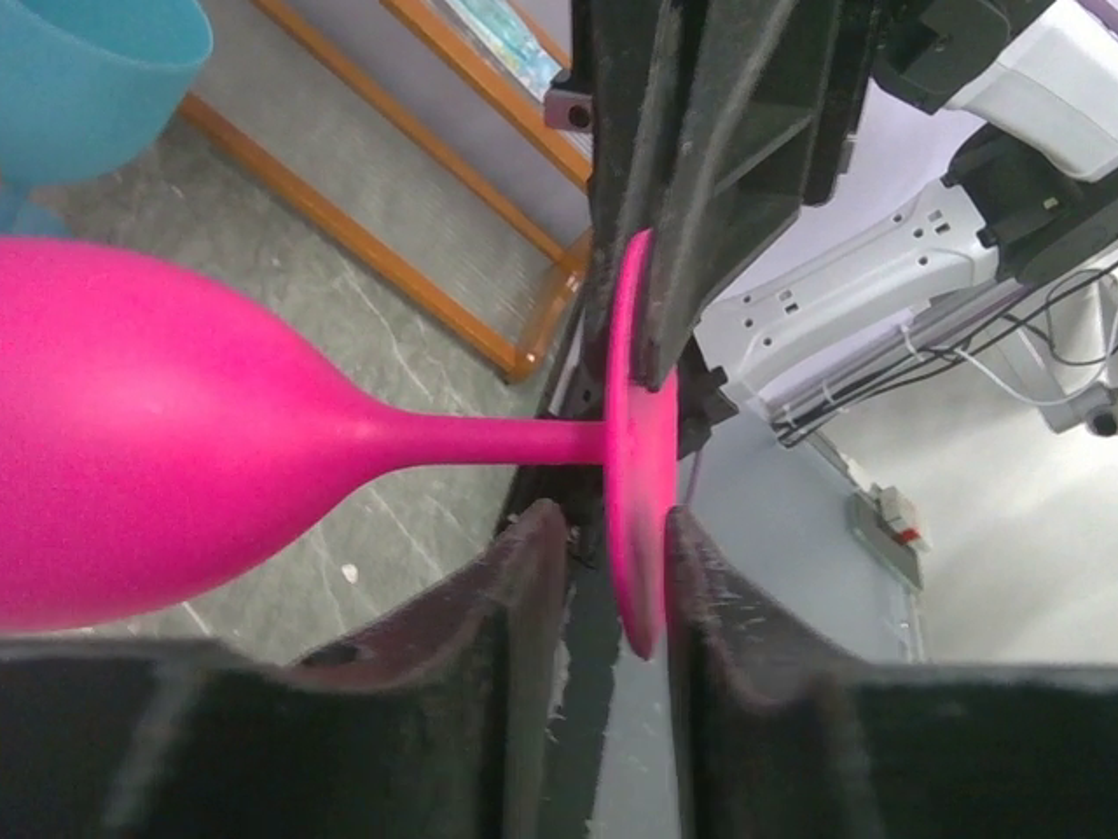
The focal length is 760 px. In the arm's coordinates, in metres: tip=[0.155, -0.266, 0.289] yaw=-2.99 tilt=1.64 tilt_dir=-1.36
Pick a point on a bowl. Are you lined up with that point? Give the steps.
Bowl: pixel (96, 437)
Going straight down, the gripper lands at: (150, 826)
Gap right in the image ≈ -0.081 m
Gap up in the image ≈ -0.010 m (measured parallel to the ground, though from here the point appears above the landing spot)
Image right, in the arm's axes = (cos(yaw), sin(yaw)) = (cos(-2.99), sin(-2.99)) = (-0.989, -0.151)
Image up, in the arm's axes = (-sin(yaw), cos(yaw)) = (0.151, -0.989)
Move = gap right × image right + gap up × image up = -0.081 × (-0.989, -0.151) + (-0.010) × (0.151, -0.989) = (0.079, 0.022) m
New position = tip + move = (0.155, -0.266) + (0.079, 0.022) = (0.234, -0.244) m
Length of the move = √(0.079² + 0.022²) = 0.082 m
Lined up (within 0.02 m)? 0.082 ≥ 0.02, so no
